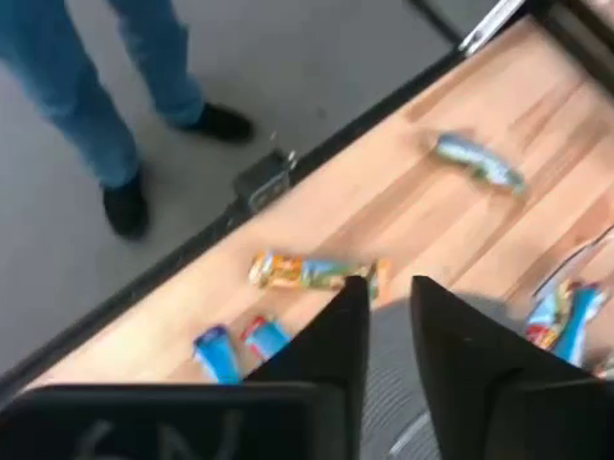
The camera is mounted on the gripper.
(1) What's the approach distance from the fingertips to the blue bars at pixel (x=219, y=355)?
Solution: Along where the gripper points, the separation between its tips and the blue bars at pixel (x=219, y=355) is 20.7 cm.
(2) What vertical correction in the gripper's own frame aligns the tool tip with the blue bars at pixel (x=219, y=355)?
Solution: The TCP, moving up or down in the tool frame to center on the blue bars at pixel (x=219, y=355), needs to go 18.0 cm down.
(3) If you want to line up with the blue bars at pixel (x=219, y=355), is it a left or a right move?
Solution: In this image, the blue bars at pixel (x=219, y=355) sit on the gripper's left.
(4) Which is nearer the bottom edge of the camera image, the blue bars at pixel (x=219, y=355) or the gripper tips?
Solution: The blue bars at pixel (x=219, y=355) is closer to the bottom edge than the gripper tips.
